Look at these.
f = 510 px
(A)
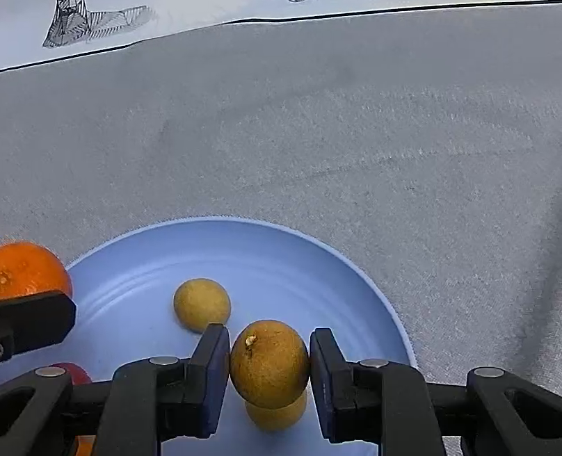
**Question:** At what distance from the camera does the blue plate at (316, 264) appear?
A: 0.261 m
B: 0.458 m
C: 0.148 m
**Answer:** A

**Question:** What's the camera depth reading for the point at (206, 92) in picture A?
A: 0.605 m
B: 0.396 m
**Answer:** B

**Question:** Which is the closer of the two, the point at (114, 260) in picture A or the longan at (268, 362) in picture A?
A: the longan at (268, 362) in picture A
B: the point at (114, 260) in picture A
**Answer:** A

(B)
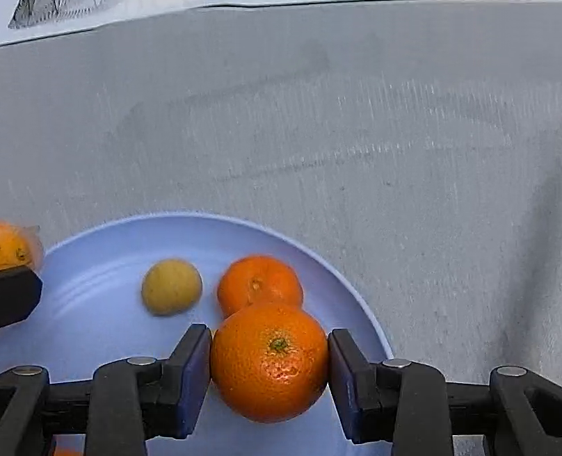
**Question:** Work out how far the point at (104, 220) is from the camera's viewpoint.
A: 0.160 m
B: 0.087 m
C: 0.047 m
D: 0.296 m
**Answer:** D

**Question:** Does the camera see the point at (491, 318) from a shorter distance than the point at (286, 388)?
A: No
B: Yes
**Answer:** A

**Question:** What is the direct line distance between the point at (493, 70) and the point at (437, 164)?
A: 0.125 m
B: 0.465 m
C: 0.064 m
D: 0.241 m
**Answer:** A

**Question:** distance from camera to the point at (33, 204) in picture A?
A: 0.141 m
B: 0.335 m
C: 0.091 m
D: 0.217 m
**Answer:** B

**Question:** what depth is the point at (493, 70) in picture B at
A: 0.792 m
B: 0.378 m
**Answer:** B

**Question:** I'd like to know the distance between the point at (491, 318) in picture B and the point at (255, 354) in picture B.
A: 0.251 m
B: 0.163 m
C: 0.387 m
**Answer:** B

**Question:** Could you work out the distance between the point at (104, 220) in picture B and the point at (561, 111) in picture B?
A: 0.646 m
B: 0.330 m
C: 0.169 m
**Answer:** B

